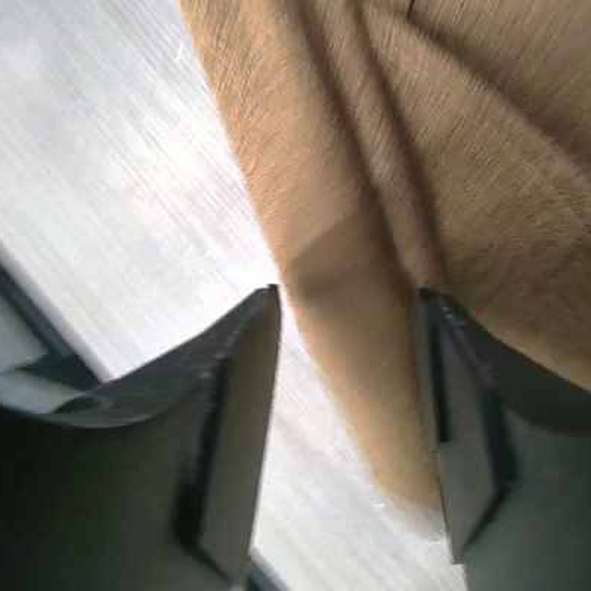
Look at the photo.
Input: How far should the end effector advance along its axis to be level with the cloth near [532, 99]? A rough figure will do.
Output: Around 0.02 meters forward.
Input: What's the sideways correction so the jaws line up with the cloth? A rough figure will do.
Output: Just about 0.04 meters to the right.
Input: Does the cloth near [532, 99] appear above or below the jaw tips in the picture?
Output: The cloth near [532, 99] appears above the jaw tips in the picture.
